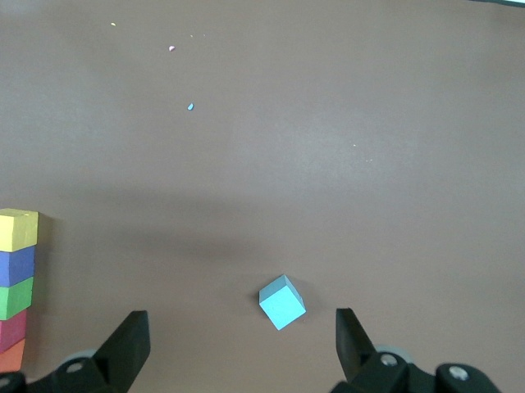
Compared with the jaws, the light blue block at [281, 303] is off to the right.
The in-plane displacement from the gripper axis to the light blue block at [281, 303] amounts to 4.3cm right and 16.2cm down.
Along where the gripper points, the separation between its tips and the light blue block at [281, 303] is 35.8cm.
